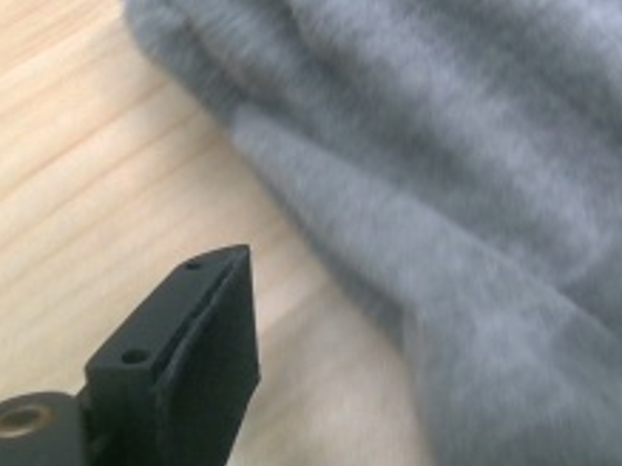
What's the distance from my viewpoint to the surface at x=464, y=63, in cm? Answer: About 11.4 centimetres
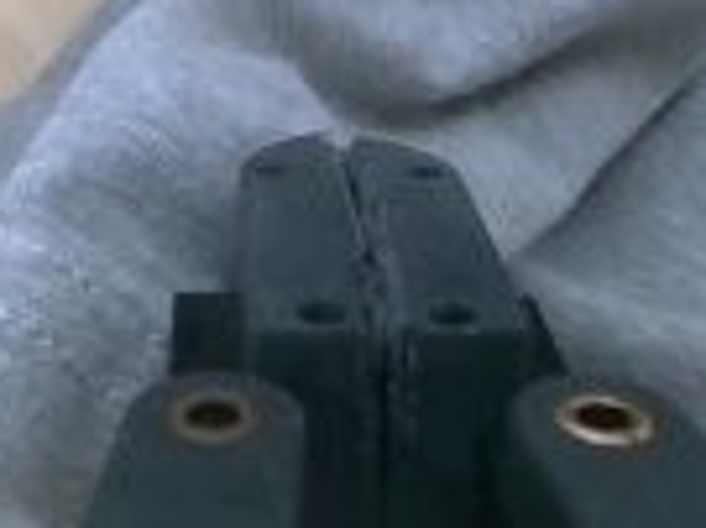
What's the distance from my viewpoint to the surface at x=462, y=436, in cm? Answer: About 8.5 centimetres
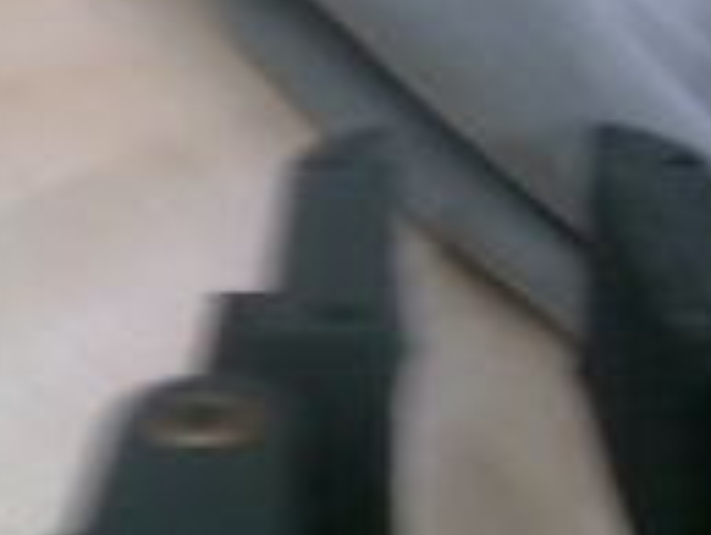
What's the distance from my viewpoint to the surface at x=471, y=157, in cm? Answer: About 11.3 centimetres
